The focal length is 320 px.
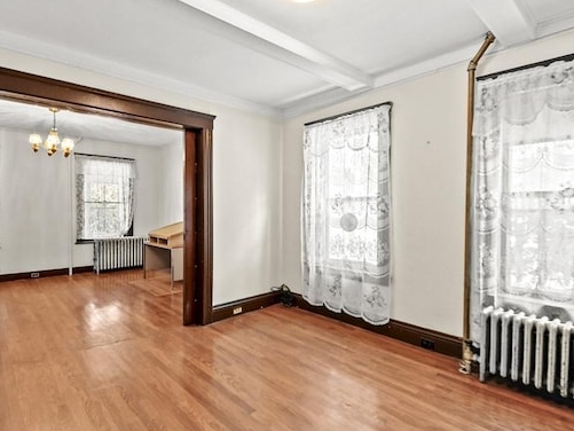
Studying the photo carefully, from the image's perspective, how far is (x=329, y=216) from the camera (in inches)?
151

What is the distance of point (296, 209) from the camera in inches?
173

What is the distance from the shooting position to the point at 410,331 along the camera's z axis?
3175mm

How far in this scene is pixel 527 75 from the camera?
241 cm

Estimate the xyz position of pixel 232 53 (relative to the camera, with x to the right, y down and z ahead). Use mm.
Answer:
(-497, -1454, 2816)

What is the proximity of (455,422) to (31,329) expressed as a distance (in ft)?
13.3

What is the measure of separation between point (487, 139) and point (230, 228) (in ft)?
9.27

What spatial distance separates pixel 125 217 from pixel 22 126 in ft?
8.03

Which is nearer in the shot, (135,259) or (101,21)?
(101,21)

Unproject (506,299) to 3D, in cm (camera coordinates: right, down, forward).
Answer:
(168, 64, 250)

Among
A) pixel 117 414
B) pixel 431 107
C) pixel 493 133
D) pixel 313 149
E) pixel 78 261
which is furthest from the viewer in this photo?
pixel 78 261

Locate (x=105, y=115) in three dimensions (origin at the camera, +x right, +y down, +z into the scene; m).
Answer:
(-1.78, -0.99, 3.05)

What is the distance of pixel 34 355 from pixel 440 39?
4.44 meters

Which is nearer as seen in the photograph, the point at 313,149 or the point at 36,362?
the point at 36,362

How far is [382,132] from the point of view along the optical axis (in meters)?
3.33

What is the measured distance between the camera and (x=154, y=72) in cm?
321

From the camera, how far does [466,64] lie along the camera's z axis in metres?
2.78

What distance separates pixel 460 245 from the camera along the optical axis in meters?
2.85

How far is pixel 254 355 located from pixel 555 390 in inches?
87.6

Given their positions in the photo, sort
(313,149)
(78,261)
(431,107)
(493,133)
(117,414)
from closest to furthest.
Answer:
(117,414) → (493,133) → (431,107) → (313,149) → (78,261)

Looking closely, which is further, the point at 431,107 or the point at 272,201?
the point at 272,201

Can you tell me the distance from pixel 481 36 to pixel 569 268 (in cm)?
187

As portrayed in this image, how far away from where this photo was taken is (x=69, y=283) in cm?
551
